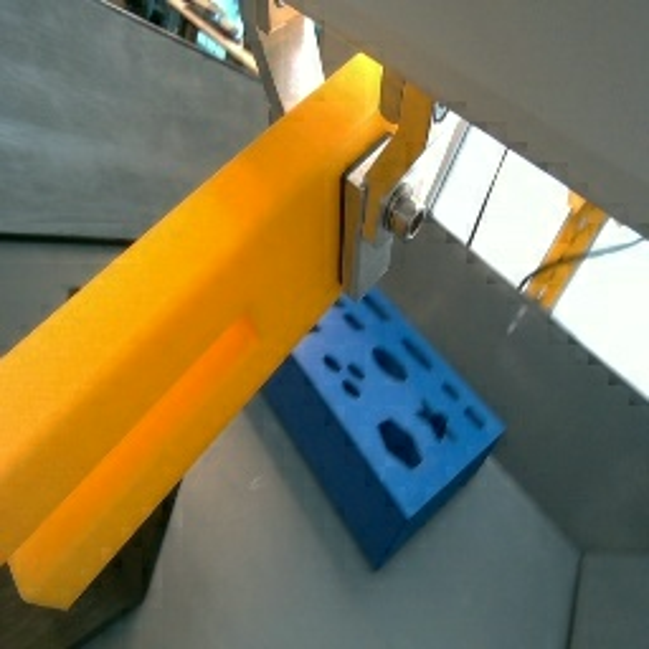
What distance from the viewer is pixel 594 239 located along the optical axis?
49.2cm

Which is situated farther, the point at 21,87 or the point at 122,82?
the point at 122,82

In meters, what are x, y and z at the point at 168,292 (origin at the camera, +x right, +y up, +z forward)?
(-0.035, 0.006, 0.093)

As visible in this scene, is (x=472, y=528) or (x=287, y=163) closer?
(x=287, y=163)

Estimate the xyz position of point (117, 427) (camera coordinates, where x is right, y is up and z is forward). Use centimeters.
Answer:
(-4.8, -1.8, 9.4)

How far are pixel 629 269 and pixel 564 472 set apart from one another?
8.34 inches

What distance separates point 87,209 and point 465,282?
1.491 feet

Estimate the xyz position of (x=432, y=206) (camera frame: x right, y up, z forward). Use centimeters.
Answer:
(17.8, 13.7, 60.9)

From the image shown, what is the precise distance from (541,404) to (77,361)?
511mm

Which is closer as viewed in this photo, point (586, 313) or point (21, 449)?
point (21, 449)

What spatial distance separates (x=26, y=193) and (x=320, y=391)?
0.301m

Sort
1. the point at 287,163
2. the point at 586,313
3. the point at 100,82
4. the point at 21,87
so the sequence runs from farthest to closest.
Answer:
1. the point at 586,313
2. the point at 100,82
3. the point at 21,87
4. the point at 287,163

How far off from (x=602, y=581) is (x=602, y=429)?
12.0cm

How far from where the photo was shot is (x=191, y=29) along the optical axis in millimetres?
3124

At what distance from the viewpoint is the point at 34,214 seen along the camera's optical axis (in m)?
0.362

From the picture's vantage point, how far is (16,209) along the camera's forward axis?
1.155 ft

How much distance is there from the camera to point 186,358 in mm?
102

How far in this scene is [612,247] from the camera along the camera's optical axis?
1.563 ft

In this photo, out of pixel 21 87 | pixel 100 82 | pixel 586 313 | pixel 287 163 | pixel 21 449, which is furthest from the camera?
pixel 586 313

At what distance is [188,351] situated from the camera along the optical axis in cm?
10.1

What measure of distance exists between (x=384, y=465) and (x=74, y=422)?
0.828ft

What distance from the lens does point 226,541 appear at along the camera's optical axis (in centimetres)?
26.1

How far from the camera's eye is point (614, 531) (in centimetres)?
42.9
